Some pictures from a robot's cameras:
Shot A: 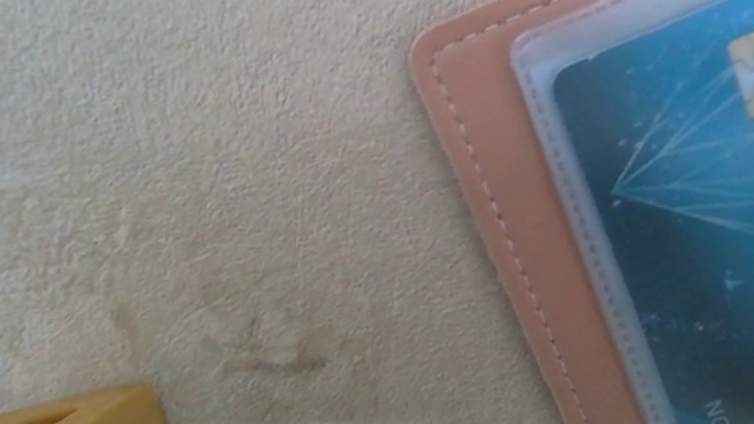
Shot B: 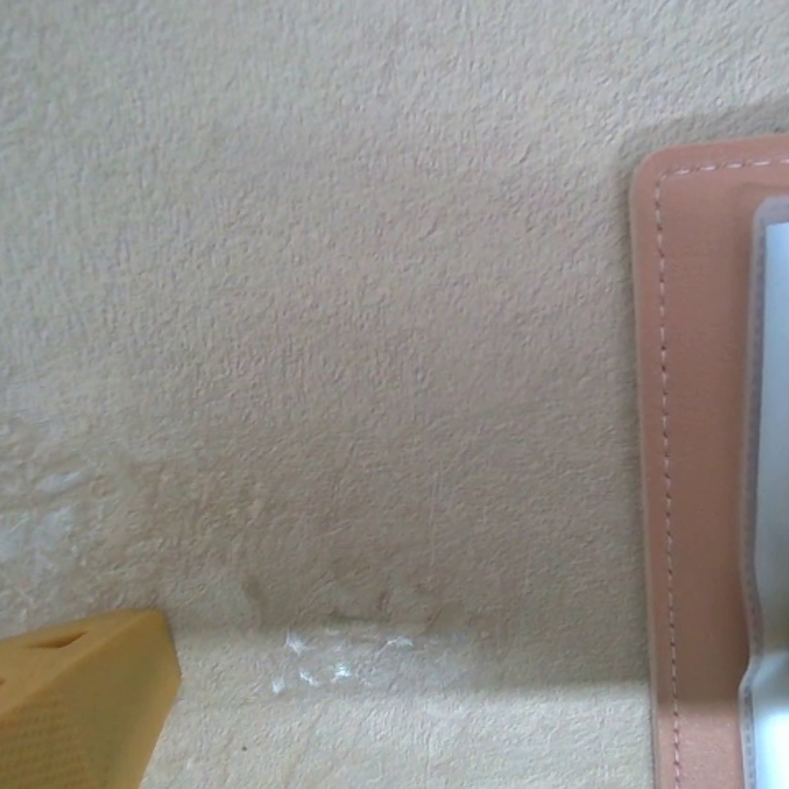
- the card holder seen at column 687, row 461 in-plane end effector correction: right: 29 millimetres, up: 24 millimetres
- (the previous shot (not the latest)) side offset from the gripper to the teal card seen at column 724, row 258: right: 37 millimetres
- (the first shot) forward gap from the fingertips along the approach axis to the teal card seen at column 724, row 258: 5 millimetres
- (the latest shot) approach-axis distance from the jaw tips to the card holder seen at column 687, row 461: 7 millimetres
